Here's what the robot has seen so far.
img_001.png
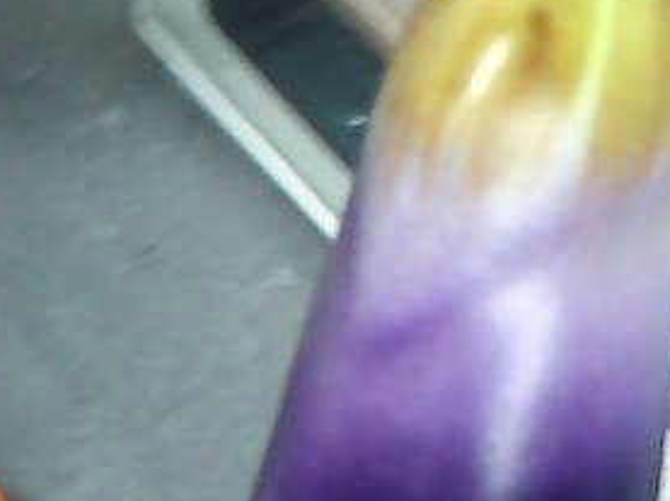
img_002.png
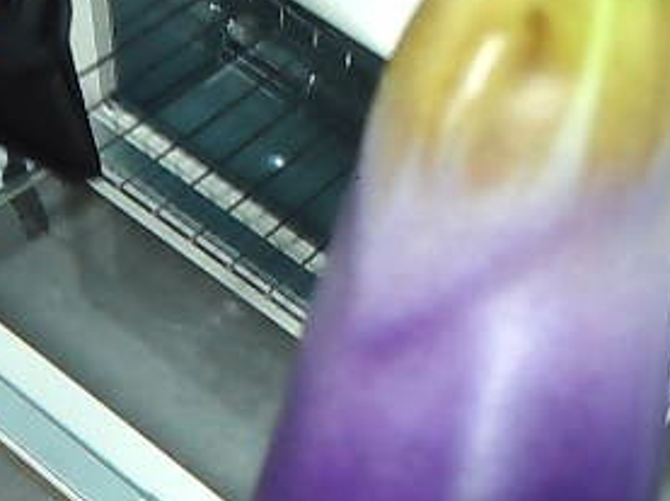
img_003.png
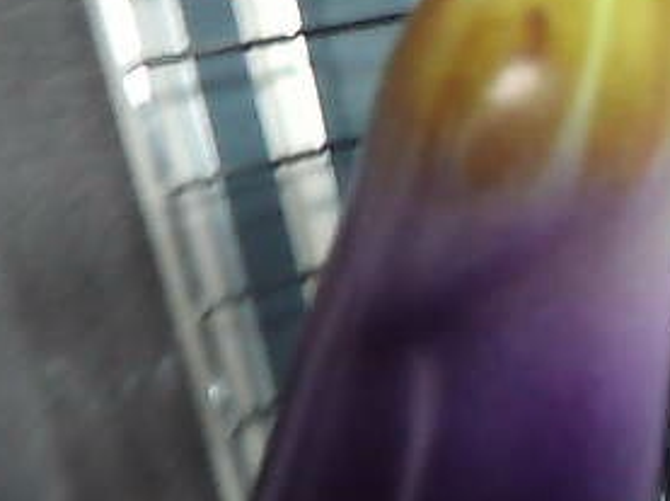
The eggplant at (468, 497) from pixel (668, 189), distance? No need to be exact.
approx. 31 millimeters
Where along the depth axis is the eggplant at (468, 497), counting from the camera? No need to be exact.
approx. 84 millimeters
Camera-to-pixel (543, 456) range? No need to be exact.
approx. 85 millimeters
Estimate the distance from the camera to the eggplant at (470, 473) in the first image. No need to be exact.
approx. 82 millimeters
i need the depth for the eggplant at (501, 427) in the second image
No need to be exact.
approx. 84 millimeters
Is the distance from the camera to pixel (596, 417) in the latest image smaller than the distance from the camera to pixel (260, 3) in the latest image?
yes
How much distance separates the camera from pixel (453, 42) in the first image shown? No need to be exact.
approx. 91 millimeters
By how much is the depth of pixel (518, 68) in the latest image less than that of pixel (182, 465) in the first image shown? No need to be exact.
399 millimeters
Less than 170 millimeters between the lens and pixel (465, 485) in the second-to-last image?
yes
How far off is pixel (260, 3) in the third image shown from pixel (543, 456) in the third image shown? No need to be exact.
approx. 225 millimeters
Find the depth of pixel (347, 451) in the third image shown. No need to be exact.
approx. 86 millimeters
